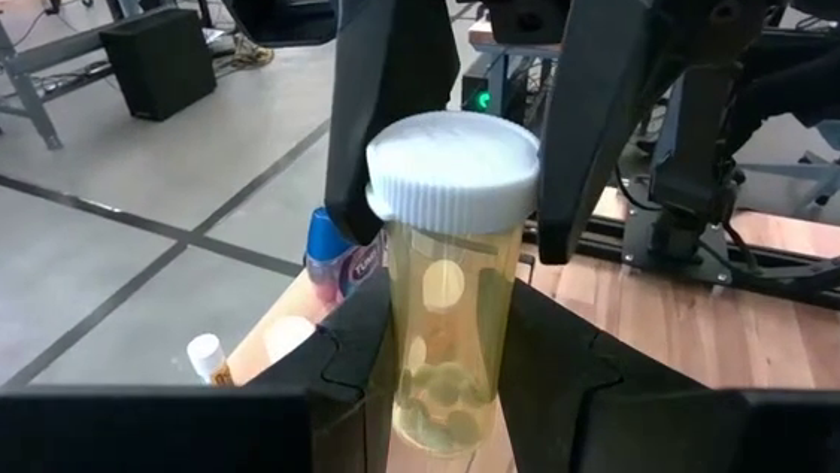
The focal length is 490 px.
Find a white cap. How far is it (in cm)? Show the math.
Position in the image: (451, 158)
Endpoints: (370, 173), (537, 173)
Size in the image = 537 - 370 = 167 px
Actual size ~ 2.6 cm
Depth = focal length * actual size / size in the image = 490 * 2.6 / 167 = 7.6 cm
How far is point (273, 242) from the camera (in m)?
2.021
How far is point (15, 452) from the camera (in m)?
0.035
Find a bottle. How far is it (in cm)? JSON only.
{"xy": [340, 263], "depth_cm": 36.8}
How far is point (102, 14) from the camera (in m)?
3.359
